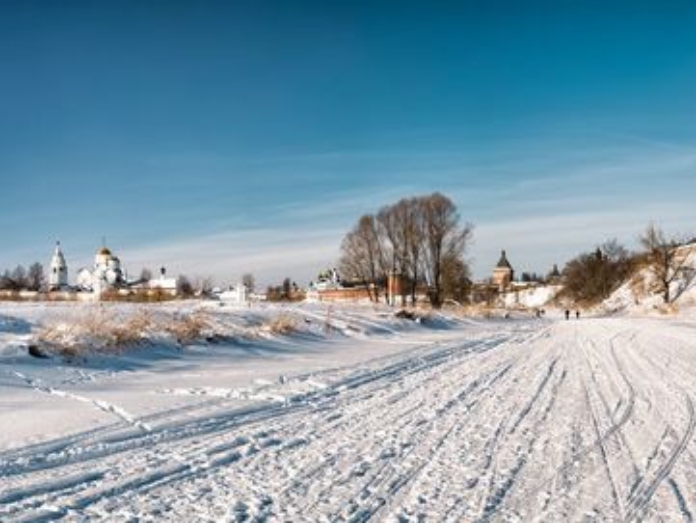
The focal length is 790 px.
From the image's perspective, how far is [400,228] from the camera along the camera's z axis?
210 ft

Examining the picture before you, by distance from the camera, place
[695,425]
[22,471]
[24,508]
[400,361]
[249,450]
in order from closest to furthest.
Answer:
1. [24,508]
2. [22,471]
3. [249,450]
4. [695,425]
5. [400,361]

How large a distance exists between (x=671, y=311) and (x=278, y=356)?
170ft

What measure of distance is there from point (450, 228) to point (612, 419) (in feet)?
186

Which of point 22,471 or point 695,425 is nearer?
point 22,471

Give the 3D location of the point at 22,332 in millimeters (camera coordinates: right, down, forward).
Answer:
(-4456, 978, 10936)

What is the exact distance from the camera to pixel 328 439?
5.75m

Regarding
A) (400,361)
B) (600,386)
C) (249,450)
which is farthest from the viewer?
(400,361)

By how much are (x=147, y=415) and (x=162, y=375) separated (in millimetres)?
3431

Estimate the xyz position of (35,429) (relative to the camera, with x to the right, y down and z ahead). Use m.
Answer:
(-2.20, 1.19, 5.64)

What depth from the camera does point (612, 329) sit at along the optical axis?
2972 cm

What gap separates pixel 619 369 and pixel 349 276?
60937 millimetres

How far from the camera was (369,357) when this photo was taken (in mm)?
13659

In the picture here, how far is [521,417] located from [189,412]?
2842 millimetres

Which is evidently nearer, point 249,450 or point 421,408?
point 249,450

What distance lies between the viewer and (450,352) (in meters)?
15.8

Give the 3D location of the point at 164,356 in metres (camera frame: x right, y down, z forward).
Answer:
(-2.72, 1.41, 11.82)

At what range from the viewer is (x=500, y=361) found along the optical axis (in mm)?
13294

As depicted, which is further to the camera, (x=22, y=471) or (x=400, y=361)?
(x=400, y=361)

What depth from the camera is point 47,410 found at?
6.50 meters

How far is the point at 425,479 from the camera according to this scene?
4483mm

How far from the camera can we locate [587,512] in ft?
12.6

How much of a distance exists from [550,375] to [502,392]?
7.62 feet
